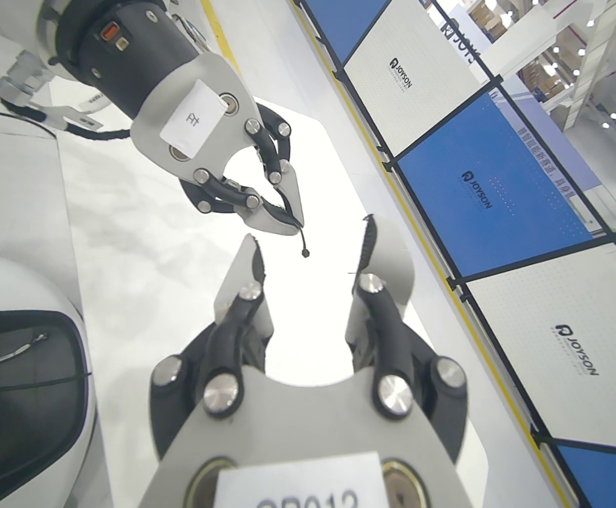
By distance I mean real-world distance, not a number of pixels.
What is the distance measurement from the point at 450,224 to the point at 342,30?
97.54 inches

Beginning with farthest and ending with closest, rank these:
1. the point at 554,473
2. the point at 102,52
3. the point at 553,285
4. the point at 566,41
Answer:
the point at 566,41 → the point at 554,473 → the point at 553,285 → the point at 102,52

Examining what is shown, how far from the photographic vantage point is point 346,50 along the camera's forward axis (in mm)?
2395

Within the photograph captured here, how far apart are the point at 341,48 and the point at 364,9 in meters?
0.382

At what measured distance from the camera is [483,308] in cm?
197.6

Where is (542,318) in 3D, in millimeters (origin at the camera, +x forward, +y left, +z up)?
(1680, -1795, -483)

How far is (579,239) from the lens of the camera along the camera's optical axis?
1473 millimetres

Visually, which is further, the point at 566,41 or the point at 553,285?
the point at 566,41

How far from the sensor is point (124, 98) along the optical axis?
0.112 metres

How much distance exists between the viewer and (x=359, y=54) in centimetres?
230.8

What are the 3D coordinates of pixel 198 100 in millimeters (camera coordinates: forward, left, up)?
(120, 59, 85)

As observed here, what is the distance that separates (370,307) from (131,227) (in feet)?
1.032

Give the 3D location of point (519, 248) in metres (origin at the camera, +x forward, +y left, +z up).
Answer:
(1.724, -1.689, 0.053)

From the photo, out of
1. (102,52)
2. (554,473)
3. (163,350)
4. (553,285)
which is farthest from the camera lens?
(554,473)

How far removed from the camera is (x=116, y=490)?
0.206 metres

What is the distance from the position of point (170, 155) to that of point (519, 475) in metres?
2.773

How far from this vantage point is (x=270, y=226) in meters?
0.169

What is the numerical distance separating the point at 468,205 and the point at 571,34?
4.868 m

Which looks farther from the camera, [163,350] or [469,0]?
[469,0]

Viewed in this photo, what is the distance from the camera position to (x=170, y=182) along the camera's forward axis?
329 mm

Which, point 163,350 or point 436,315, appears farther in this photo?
point 436,315

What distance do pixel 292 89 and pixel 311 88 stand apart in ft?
0.939

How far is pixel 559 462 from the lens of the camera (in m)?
1.767
